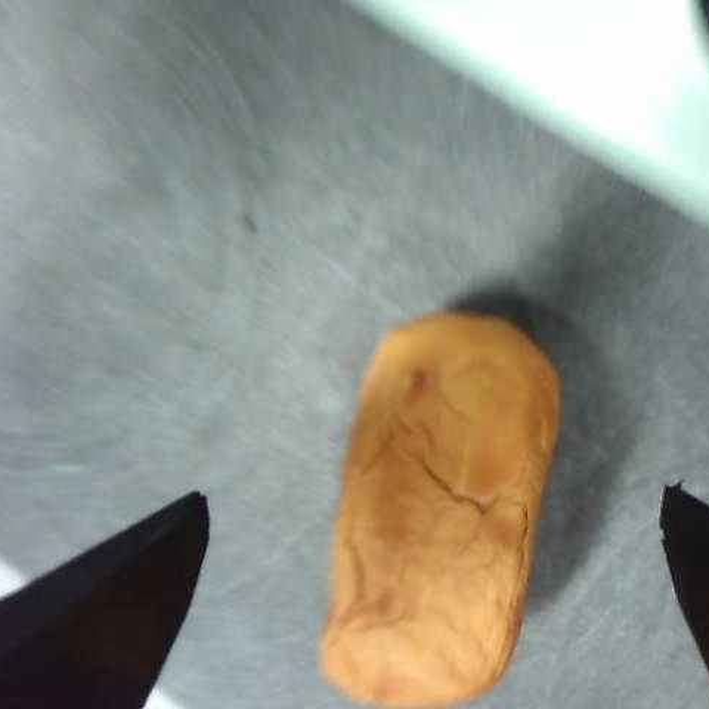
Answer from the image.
fingers to the orange-brown potato at (454, 435) forward along the tool axis (cm)	2
